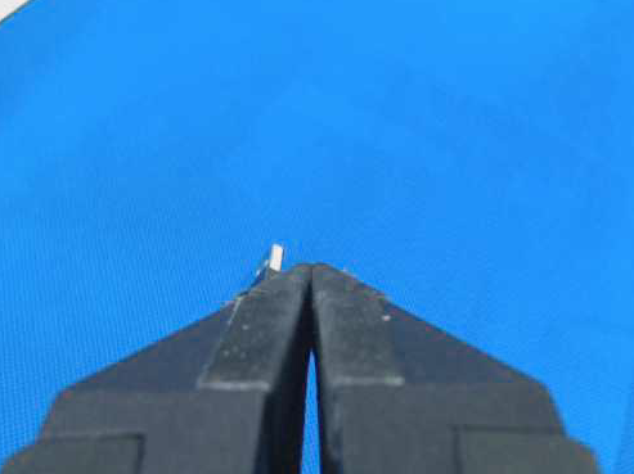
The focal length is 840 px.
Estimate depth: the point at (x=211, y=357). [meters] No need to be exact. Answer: 0.10m
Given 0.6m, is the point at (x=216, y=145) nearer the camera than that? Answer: yes
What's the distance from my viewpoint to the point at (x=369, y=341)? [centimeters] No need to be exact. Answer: 11cm
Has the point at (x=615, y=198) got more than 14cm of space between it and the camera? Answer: yes
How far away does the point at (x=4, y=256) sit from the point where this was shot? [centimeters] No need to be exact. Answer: 26cm
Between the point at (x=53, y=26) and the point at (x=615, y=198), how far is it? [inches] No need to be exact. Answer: 9in
